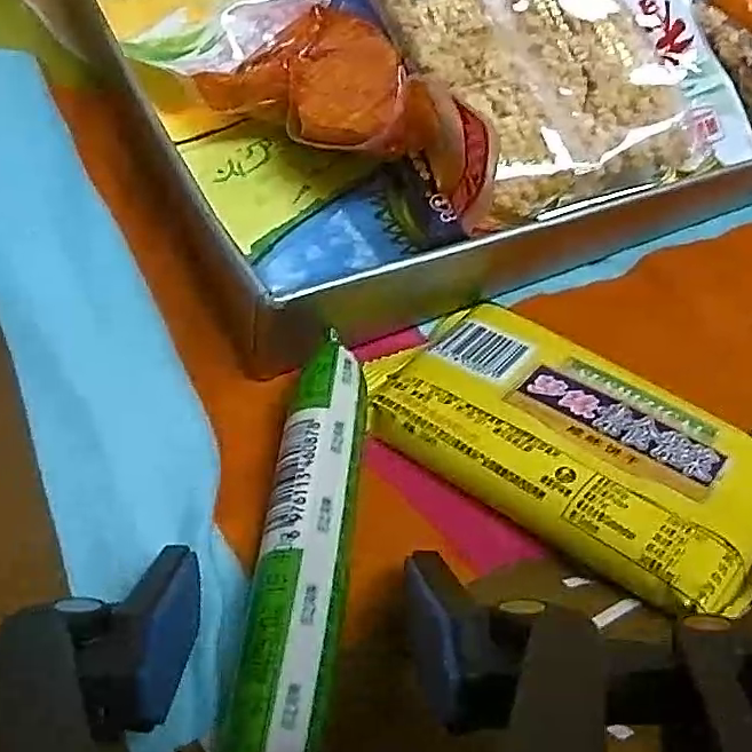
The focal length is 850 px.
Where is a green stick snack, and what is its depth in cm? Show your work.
Pixel: (301, 580)
Edge pixels: (256, 564), (345, 583)
Size in the image = √((345 − 256)² + (583 − 564)²) = 91 px
Physical size ≈ 1.5 cm
Distance = focal length × physical size ÷ size in the image = 850 × 1.5 ÷ 91 = 14.0 cm
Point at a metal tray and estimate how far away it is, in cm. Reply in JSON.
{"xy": [261, 317], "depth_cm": 18.4}
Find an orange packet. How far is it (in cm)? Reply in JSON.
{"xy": [335, 94], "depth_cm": 22.8}
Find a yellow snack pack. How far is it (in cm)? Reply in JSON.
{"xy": [593, 460], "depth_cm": 17.0}
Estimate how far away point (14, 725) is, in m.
0.072
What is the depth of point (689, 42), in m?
0.252
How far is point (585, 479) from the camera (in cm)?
16.6
